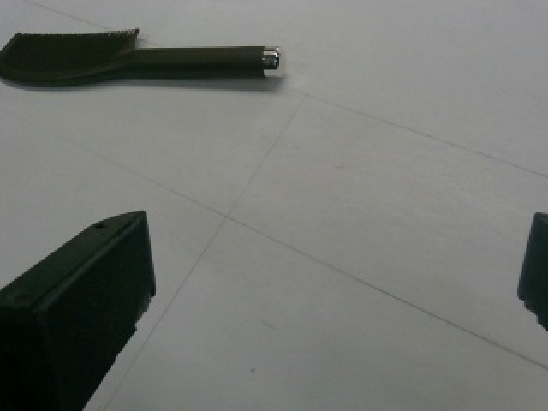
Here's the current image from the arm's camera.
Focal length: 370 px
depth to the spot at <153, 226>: 207 millimetres
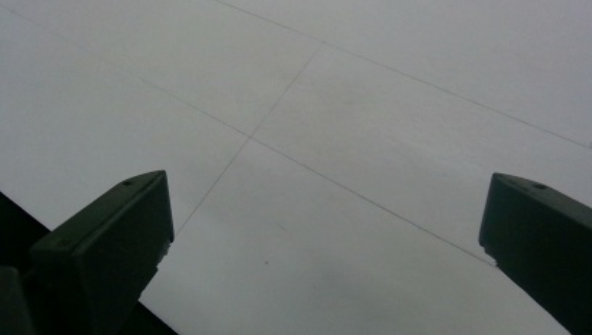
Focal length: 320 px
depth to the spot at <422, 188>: 179 millimetres
